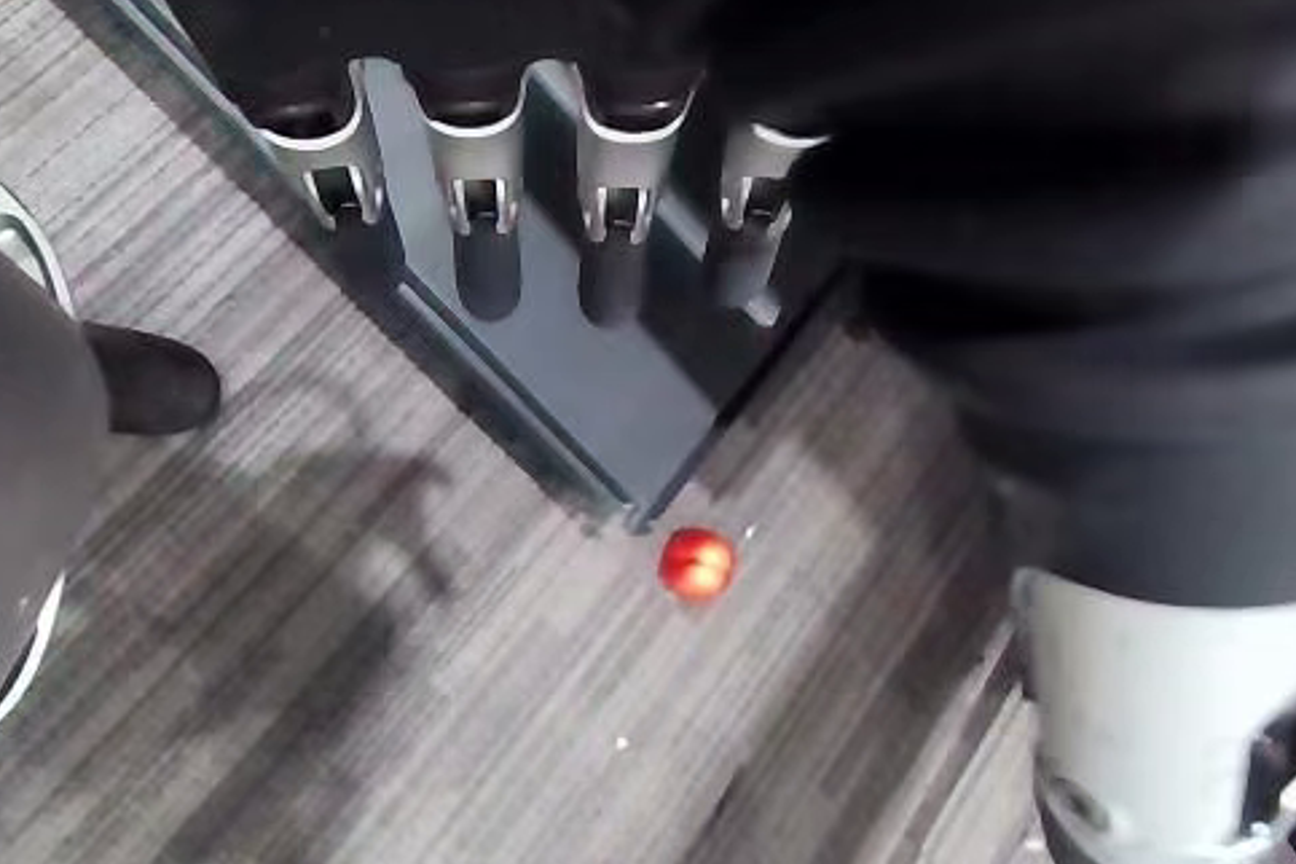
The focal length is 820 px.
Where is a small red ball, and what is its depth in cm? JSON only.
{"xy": [696, 570], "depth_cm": 68.6}
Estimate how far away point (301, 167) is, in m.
0.13
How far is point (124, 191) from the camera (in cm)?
58.2
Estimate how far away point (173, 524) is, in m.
0.59
